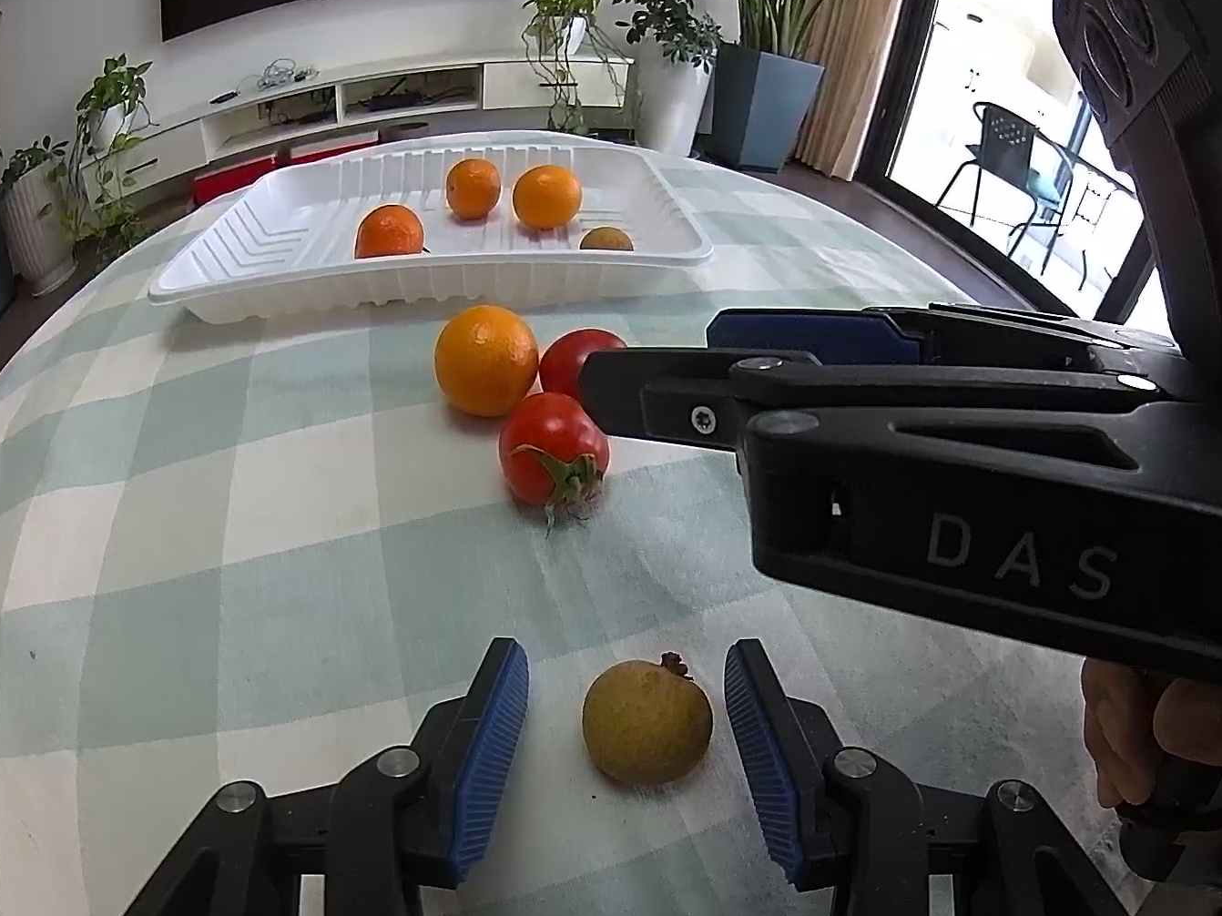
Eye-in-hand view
> If they were matching objects, which would take up more pixels in this wrist-camera shot, the small round yellow-brown fruit near 644,716 or the orange near 487,354?
the small round yellow-brown fruit
> Suppose a haze effect is added that grows stronger toward the top of the picture; which of the orange near 487,354 or the small round yellow-brown fruit near 644,716 looks hazier?
the orange
> Which of the orange near 487,354 or the small round yellow-brown fruit near 644,716 leaves more empty space between itself and the bottom of the image?
the orange
